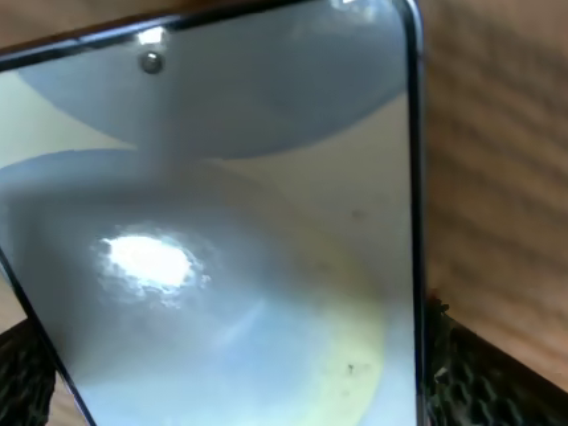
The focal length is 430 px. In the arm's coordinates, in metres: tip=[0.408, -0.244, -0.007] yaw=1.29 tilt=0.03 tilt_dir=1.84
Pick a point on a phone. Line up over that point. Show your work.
Phone: pixel (195, 214)
Spot straight below the gripper: (219, 340)
Offset right in the image ≈ -0.004 m
Offset up in the image ≈ 0.036 m
Image right, in the arm's axes = (cos(yaw), sin(yaw)) = (cos(1.29), sin(1.29)) = (0.277, 0.961)
Image up, in the arm's axes = (-sin(yaw), cos(yaw)) = (-0.961, 0.277)
Move = offset right * image right + offset up * image up = -0.004 * (0.277, 0.961) + 0.036 * (-0.961, 0.277) = (-0.036, 0.006) m
New position = tip + move = (0.408, -0.244) + (-0.036, 0.006) = (0.372, -0.238) m
Length of the move = sqrt((-0.036)^2 + 0.006^2) = 0.036 m
Lined up to begin with (within 0.02 m)? 0.036 >= 0.02, so no
